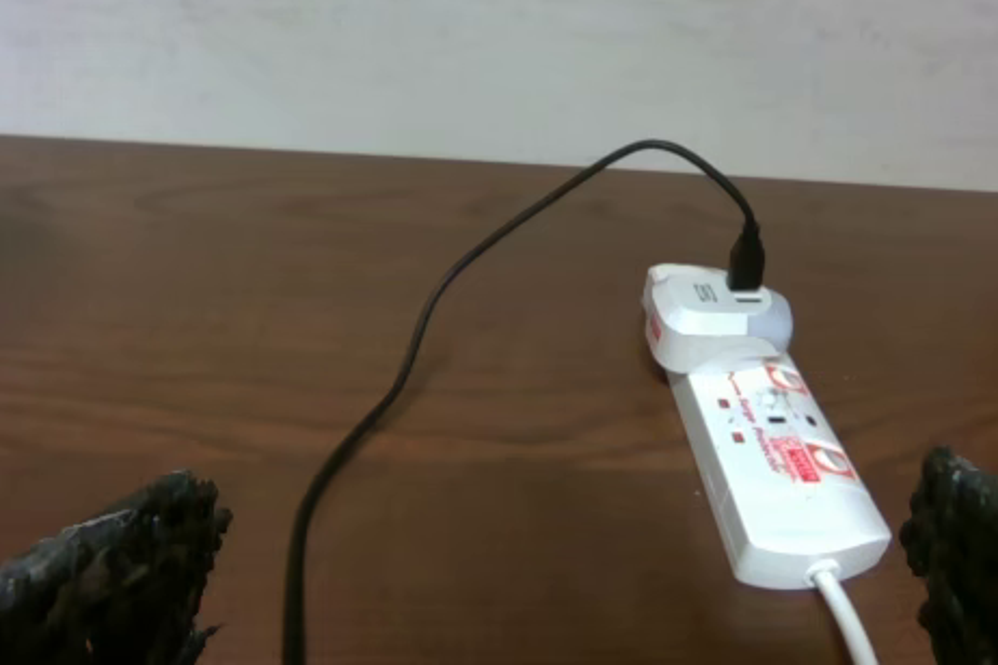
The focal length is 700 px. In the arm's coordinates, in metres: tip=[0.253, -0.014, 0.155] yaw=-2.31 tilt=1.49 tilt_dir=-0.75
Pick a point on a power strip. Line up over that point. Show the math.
Power strip: pixel (796, 512)
Where the gripper would land: below the image
Gap right in the image ≈ 0.109 m
Gap up in the image ≈ 0.127 m
Image right, in the arm's axes = (cos(yaw), sin(yaw)) = (cos(-2.31), sin(-2.31)) = (-0.674, -0.739)
Image up, in the arm's axes = (-sin(yaw), cos(yaw)) = (0.739, -0.674)
Move = gap right × image right + gap up × image up = 0.109 × (-0.674, -0.739) + 0.127 × (0.739, -0.674) = (0.020, -0.166) m
New position = tip + move = (0.253, -0.014) + (0.020, -0.166) = (0.273, -0.180) m
Distance to move = √(0.020² + (-0.166)²) = 0.167 m
Lined up to begin with (within 0.02 m)? 0.167 ≥ 0.02, so no
